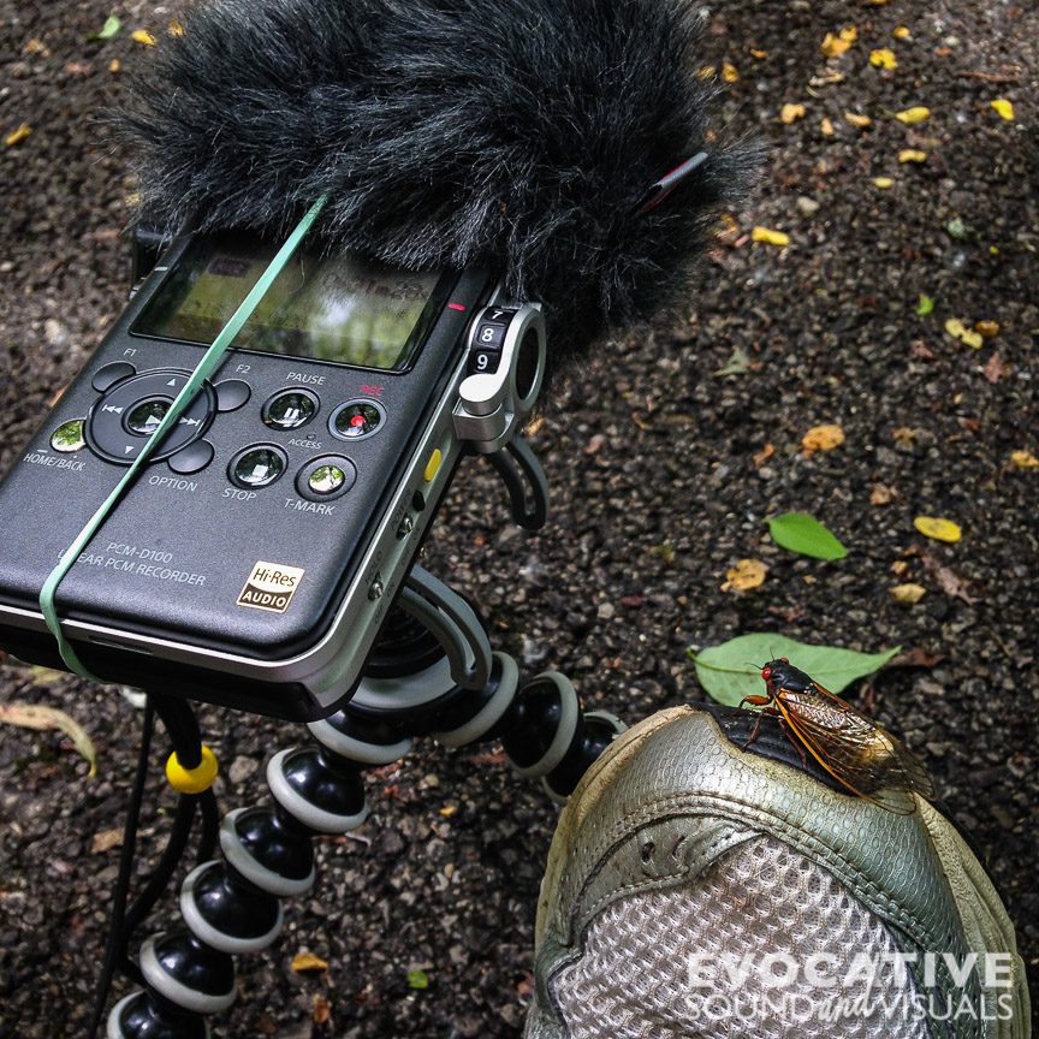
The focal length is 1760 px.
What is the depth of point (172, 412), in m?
0.307
